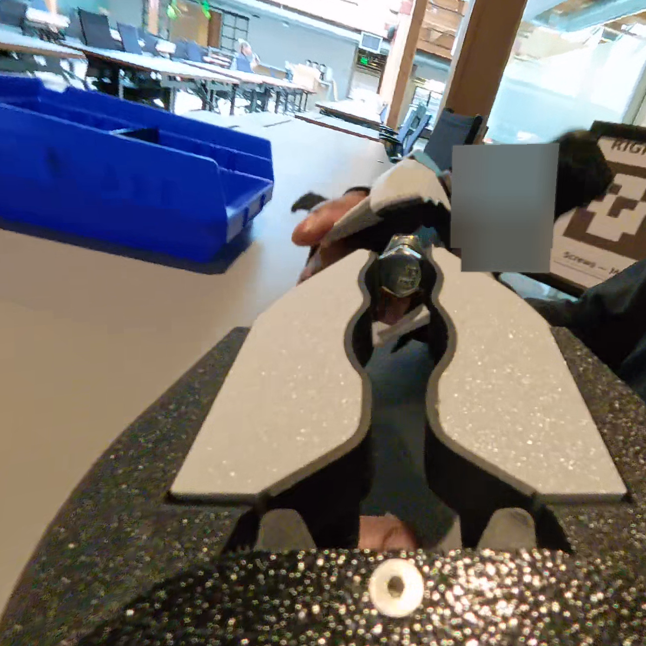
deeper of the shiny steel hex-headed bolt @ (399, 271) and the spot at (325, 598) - The shiny steel hex-headed bolt @ (399, 271)
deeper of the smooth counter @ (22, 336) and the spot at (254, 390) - The smooth counter @ (22, 336)
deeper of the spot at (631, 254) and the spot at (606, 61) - The spot at (606, 61)
